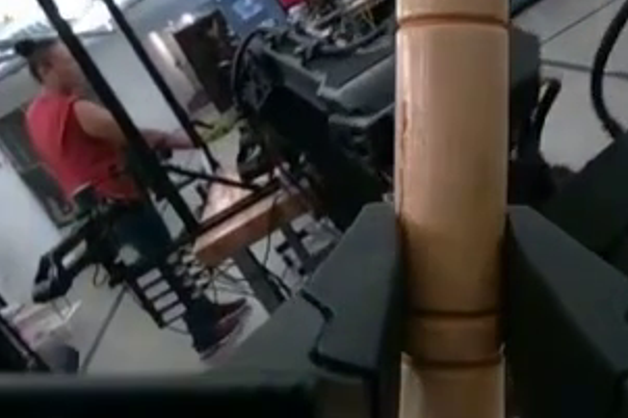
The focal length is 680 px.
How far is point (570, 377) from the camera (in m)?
0.072
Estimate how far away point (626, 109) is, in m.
3.581
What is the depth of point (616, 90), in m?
3.915
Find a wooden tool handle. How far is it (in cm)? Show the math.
Position in the image: (450, 127)
Edges: (395, 155), (507, 156)
Size in the image = √((507 - 395)² + (156 - 155)²) = 112 px
Real size ≈ 1.6 cm
Depth = focal length · real size / size in the image = 680 · 1.6 / 112 = 9.7 cm
